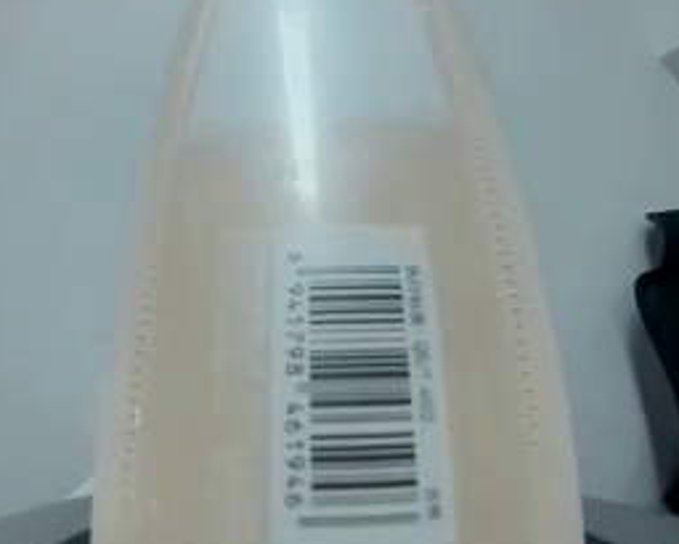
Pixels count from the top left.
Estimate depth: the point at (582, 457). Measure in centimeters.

I'd say 92.2 centimeters.

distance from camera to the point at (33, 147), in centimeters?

The depth is 83.4 centimeters.

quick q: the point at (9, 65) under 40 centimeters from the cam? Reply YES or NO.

NO

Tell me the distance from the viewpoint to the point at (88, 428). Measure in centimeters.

Around 82.5 centimeters.

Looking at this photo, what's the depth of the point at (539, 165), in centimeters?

Looks like 93.6 centimeters.

